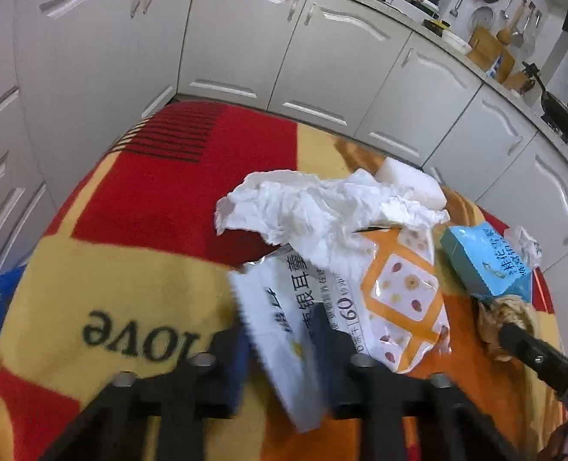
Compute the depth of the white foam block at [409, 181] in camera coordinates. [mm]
roughly 187 millimetres
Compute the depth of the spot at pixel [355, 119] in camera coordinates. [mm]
roughly 1203 millimetres
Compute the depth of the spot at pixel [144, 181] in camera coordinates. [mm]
roughly 150 millimetres
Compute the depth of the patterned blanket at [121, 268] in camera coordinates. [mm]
roughly 114 millimetres
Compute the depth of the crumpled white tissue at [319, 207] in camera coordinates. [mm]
roughly 126 millimetres
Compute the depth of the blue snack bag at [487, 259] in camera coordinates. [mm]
roughly 155 millimetres
